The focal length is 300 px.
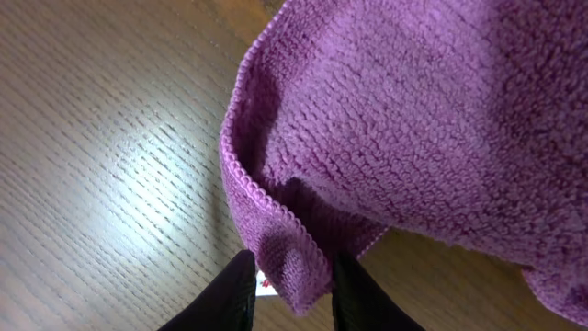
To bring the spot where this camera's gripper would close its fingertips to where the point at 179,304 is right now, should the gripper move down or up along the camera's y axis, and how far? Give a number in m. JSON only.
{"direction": "down", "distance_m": 0.032}

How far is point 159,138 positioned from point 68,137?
42 millimetres

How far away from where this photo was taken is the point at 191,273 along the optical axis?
0.137 metres

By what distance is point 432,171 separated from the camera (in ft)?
0.299

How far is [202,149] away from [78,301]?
0.100 meters

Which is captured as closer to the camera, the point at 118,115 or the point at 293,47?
the point at 293,47

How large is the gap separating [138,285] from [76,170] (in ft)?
0.198

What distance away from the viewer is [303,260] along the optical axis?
92 mm

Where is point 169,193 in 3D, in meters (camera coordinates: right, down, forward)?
(-0.054, 0.013, 0.132)

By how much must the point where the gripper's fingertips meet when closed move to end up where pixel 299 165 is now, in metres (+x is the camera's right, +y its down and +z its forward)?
(0.003, -0.034, -0.001)

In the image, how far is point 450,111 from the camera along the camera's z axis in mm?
92

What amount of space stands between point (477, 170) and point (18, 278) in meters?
0.205

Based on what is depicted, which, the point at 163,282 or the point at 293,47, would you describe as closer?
the point at 293,47

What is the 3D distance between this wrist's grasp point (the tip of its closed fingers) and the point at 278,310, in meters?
0.053

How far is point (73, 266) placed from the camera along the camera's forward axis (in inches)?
5.56

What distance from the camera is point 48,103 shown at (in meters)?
0.129

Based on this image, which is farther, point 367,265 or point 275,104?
point 367,265

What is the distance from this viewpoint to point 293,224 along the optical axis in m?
0.088

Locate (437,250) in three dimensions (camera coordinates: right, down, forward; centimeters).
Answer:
(6.3, 3.7, 12.7)

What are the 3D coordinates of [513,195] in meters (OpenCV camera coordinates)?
(0.067, 0.009, 0.089)

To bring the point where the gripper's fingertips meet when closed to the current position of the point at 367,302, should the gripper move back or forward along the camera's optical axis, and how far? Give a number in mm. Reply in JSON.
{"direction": "back", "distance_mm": 33}

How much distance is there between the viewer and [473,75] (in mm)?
92

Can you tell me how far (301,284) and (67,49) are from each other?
0.135 metres

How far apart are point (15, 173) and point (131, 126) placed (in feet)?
0.204

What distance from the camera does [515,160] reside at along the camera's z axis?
90 mm
